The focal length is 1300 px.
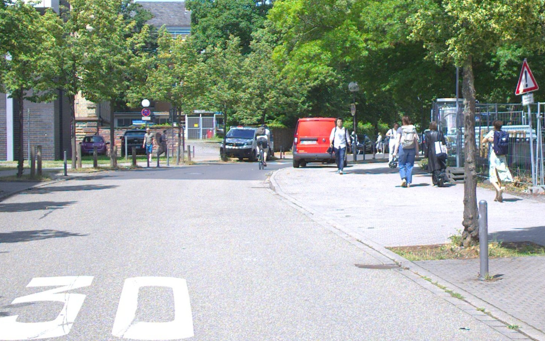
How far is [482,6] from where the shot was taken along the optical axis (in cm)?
1399

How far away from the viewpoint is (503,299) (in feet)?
38.8

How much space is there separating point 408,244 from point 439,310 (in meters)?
6.07

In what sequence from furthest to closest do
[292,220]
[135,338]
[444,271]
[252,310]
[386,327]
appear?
[292,220] > [444,271] > [252,310] > [386,327] > [135,338]

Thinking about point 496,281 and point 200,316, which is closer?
point 200,316

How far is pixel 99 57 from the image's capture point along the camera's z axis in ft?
152

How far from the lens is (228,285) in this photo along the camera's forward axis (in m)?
12.8

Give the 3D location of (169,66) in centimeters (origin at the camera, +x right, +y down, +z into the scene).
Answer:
(-423, -425, 5333)

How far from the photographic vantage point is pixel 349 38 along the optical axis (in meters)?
56.2

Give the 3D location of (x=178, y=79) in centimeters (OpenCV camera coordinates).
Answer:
(-449, -431, 6197)

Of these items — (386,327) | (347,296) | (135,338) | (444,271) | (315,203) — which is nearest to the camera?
(135,338)

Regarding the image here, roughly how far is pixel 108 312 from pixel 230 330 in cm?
130

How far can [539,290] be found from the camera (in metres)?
12.3

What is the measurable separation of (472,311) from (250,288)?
7.71 ft

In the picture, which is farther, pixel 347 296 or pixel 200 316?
pixel 347 296

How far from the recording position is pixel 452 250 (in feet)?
54.2

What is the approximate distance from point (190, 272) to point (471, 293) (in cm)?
329

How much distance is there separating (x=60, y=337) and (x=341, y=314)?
101 inches

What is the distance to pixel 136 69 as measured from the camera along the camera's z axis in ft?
156

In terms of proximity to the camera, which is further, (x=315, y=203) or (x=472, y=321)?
(x=315, y=203)

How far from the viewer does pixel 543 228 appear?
19055mm

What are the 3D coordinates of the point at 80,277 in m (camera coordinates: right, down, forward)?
(-1.96, 1.08, 13.29)

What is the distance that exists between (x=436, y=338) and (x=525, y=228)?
32.0 feet
